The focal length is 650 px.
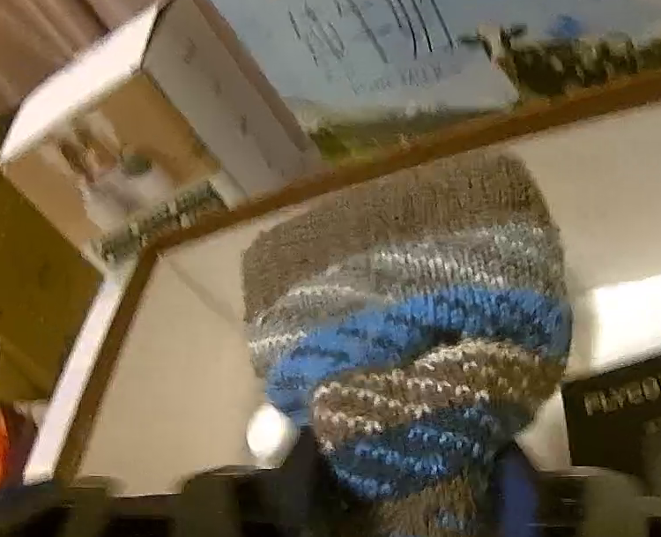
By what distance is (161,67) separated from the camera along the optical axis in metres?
0.377

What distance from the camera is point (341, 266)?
0.472 ft

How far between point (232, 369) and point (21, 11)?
1.376 m

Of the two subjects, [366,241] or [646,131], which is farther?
[646,131]

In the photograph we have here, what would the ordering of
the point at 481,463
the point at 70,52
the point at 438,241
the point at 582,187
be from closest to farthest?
the point at 481,463
the point at 438,241
the point at 582,187
the point at 70,52

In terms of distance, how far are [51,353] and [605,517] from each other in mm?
1197

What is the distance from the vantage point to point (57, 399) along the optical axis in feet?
1.708

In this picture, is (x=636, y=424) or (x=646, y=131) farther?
(x=646, y=131)

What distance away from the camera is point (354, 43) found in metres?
0.357

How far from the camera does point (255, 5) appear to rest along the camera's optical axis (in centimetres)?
36.0

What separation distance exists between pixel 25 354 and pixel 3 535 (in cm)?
111.9

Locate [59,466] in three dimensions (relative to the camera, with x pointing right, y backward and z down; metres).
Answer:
(-0.121, -0.264, 0.085)

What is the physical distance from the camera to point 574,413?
23.2cm

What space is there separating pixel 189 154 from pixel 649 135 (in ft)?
0.879

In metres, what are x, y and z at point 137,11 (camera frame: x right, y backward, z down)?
(-0.439, -1.341, -0.566)

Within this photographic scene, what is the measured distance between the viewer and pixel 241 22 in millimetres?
374

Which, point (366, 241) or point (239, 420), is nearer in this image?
point (366, 241)

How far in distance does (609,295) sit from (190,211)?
26.5cm

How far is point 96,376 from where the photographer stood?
29.5cm

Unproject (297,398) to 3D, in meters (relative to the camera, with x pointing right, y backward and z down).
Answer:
(-0.007, -0.140, 0.028)

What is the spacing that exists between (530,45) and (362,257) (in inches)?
8.81

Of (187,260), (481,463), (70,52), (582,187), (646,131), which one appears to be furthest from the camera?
(70,52)

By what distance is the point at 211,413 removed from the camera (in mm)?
357
